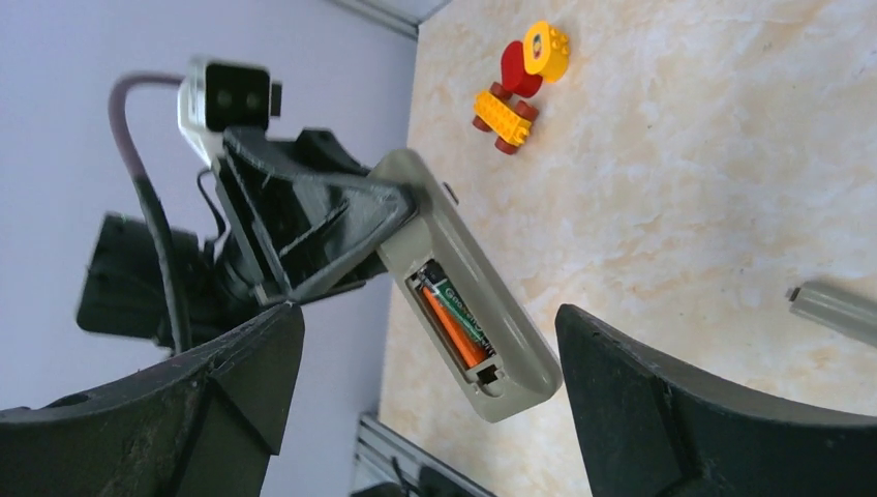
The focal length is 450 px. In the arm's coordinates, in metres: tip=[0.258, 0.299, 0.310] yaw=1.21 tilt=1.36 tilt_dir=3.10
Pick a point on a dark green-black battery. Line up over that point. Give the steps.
Dark green-black battery: pixel (430, 274)
Where the gripper would land: (779, 358)
Offset right in the image: about -0.040 m
Offset up in the image: about 0.027 m
Image right, in the arm's axes = (cos(yaw), sin(yaw)) = (cos(1.21), sin(1.21)) = (0.353, 0.936)
Image up, in the arm's axes = (-sin(yaw), cos(yaw)) = (-0.936, 0.353)
Move = offset right * image right + offset up * image up = -0.040 * (0.353, 0.936) + 0.027 * (-0.936, 0.353) = (-0.039, -0.028) m
Goal = tip + move = (0.258, 0.299) + (-0.039, -0.028) = (0.219, 0.271) m
Length of the move = sqrt((-0.039)^2 + (-0.028)^2) = 0.048 m
Lined up before moving (within 0.02 m)? 0.048 >= 0.02, so no
